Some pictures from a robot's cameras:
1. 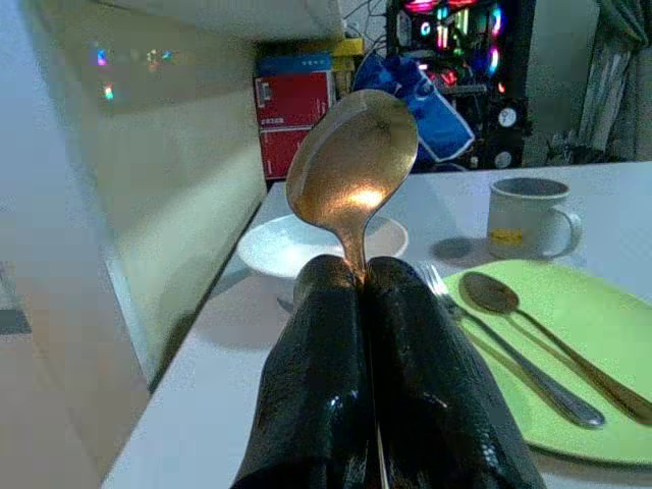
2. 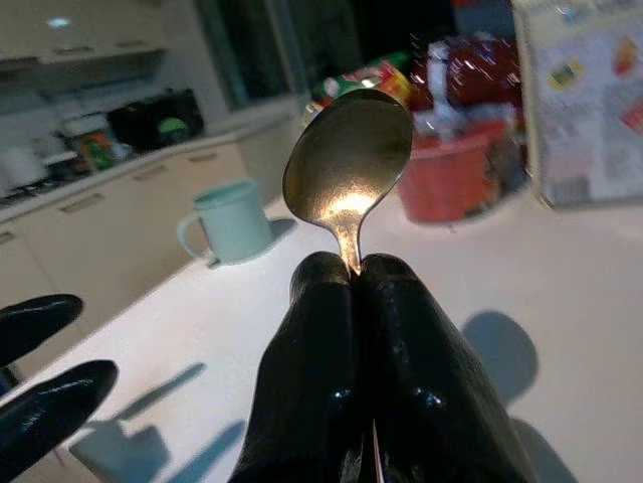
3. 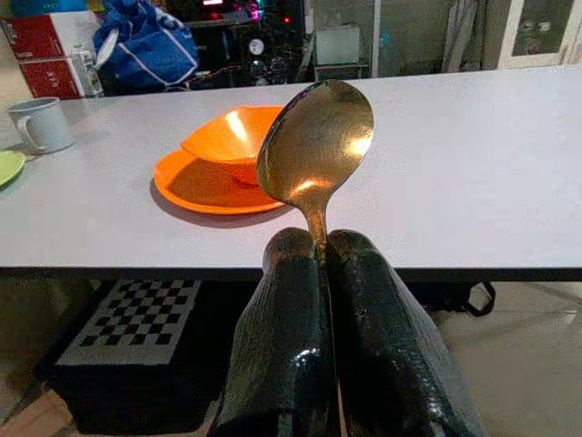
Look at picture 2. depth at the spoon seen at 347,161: 12cm.
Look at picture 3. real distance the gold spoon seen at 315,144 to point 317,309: 7cm.
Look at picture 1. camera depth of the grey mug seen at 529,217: 42cm.
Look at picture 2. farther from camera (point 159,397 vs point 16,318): Point 159,397.
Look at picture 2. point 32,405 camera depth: 16cm.
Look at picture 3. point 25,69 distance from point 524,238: 120cm.
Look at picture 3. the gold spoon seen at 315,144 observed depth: 12cm.
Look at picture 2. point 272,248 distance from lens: 49cm.
